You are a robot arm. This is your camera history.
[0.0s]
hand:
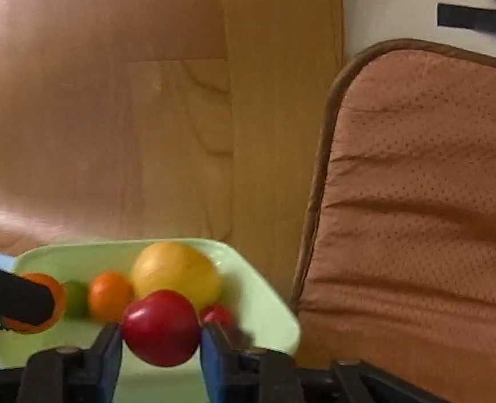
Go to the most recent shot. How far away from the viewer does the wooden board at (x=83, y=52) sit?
approx. 34.4 centimeters

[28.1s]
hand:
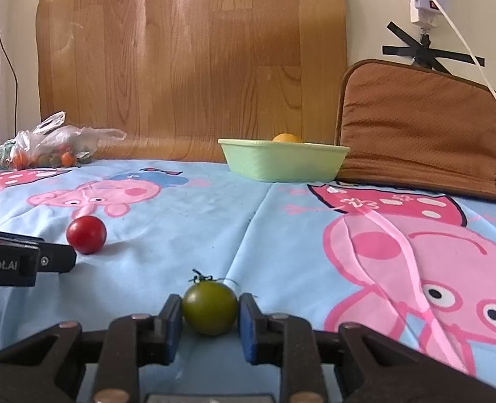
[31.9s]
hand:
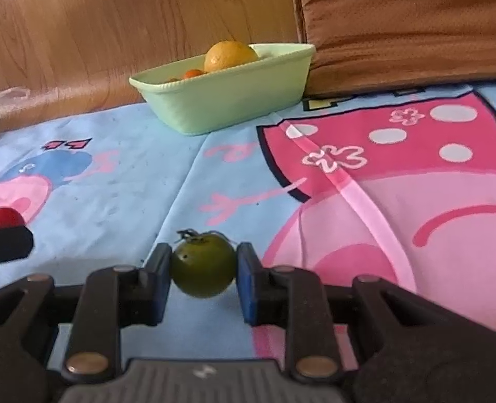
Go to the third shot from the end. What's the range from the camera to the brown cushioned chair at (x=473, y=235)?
approx. 30.7 centimeters

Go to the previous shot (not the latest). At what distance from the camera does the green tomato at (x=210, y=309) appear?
approx. 12.8 centimeters

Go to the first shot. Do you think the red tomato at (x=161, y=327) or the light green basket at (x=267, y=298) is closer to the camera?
the red tomato

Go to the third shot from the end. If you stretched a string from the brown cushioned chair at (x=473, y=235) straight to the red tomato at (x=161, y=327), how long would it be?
approx. 27.3 centimeters

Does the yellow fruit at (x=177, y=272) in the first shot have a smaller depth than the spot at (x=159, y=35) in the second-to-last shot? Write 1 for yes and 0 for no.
1

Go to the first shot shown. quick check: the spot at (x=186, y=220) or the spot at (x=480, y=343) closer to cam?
the spot at (x=480, y=343)

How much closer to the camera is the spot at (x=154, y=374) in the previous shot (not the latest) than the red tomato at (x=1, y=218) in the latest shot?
6.2 centimeters

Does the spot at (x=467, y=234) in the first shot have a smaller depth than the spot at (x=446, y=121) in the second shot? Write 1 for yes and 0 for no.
1

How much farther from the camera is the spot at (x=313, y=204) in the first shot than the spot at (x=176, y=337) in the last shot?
18.8 centimeters

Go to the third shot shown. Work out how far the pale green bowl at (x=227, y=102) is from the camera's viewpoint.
approx. 33.7 centimeters

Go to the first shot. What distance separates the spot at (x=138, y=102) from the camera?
approx. 35.6 centimeters

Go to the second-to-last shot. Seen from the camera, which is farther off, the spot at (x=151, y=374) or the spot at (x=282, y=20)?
the spot at (x=282, y=20)

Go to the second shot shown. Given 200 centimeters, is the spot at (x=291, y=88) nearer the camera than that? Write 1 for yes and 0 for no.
1

